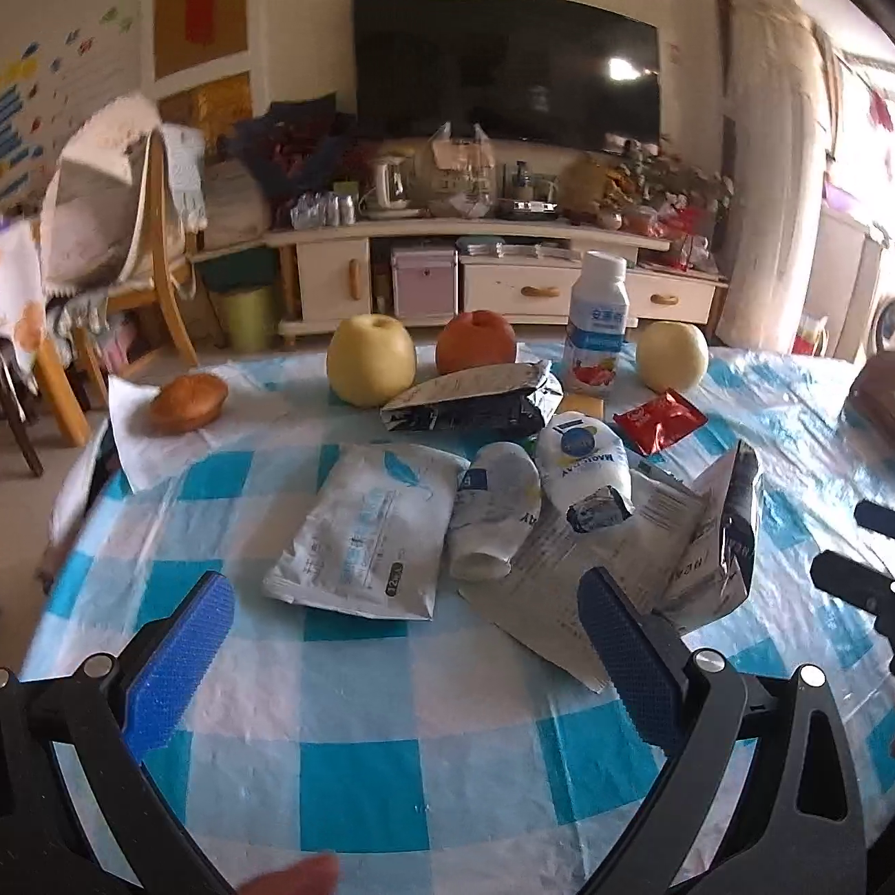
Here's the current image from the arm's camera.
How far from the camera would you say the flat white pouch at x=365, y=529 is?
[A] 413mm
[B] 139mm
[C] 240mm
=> C
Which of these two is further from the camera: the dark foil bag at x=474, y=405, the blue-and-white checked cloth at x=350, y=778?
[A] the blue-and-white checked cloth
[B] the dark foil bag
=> B
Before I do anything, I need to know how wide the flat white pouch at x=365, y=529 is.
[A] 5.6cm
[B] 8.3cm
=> B
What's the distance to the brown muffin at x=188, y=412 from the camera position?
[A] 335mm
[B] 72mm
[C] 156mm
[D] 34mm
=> A
